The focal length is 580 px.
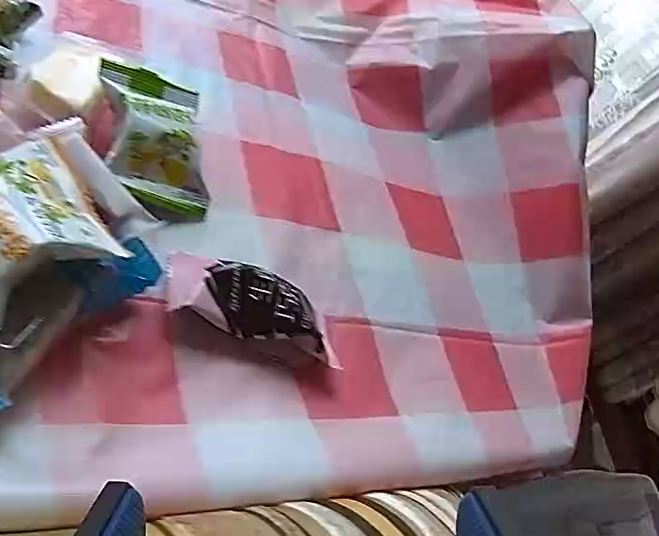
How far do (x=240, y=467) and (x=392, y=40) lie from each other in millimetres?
359

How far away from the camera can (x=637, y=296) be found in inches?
63.39

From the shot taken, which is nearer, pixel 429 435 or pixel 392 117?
pixel 429 435

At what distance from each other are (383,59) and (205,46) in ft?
0.490

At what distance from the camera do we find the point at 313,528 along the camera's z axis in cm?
18.5

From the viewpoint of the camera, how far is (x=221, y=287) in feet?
0.776

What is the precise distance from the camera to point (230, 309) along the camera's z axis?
236mm

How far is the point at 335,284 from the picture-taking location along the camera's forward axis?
304 mm

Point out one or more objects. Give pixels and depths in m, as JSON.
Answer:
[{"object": "dark chocolate packet", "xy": [262, 304], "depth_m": 0.243}]

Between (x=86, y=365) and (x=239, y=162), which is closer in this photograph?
(x=86, y=365)

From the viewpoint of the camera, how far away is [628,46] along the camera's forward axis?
948mm

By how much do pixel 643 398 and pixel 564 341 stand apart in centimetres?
163.2

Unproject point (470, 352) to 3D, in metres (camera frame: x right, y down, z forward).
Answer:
(0.087, 0.051, 0.348)

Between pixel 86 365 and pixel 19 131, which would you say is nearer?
pixel 86 365

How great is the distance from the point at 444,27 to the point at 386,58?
56mm

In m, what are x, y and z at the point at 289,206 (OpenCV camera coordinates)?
(-0.021, -0.033, 0.315)

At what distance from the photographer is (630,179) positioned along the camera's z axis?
1.077 m

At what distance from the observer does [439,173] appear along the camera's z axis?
0.433 meters
